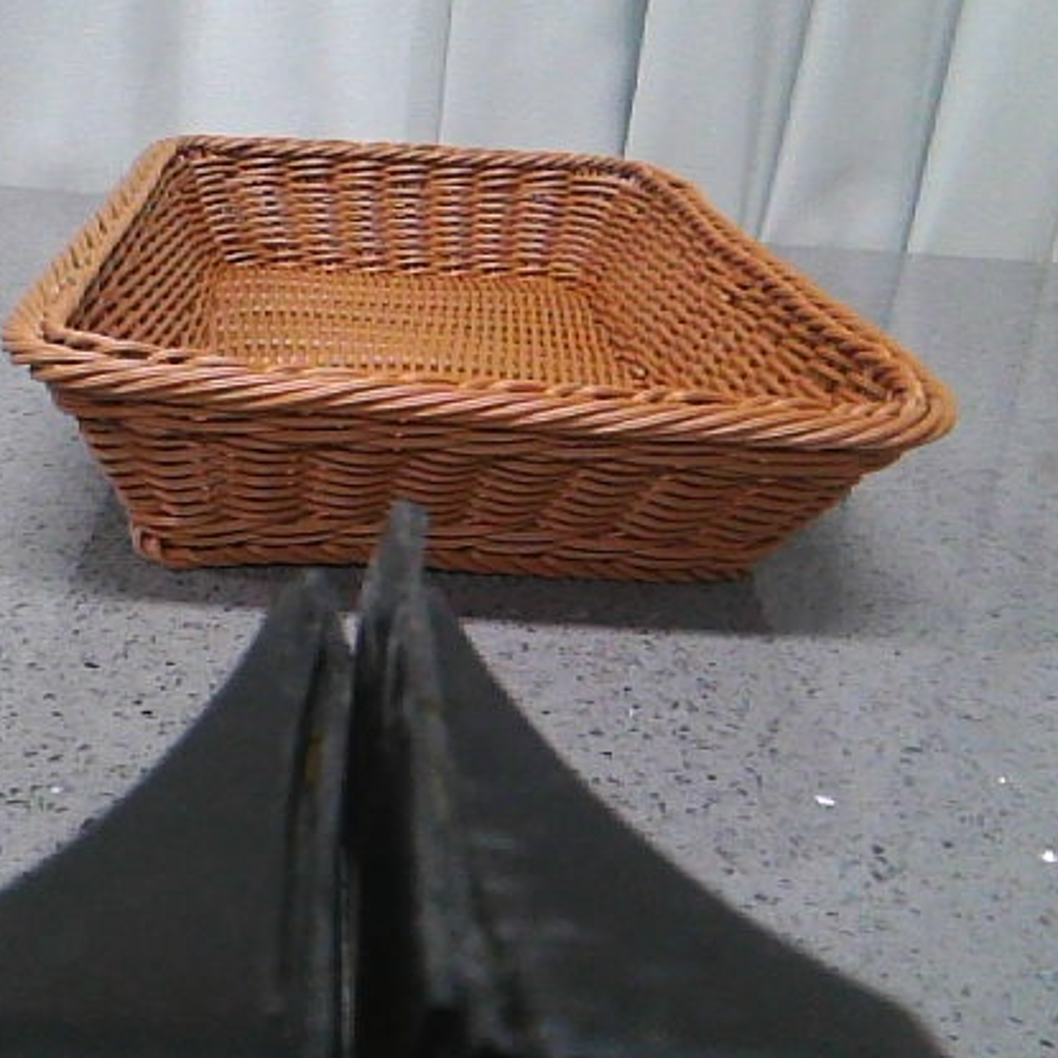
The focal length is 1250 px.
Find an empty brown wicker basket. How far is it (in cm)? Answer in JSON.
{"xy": [472, 416], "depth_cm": 28.9}
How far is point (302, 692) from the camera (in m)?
0.095
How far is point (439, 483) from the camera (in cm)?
30.9
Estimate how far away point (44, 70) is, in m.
0.748
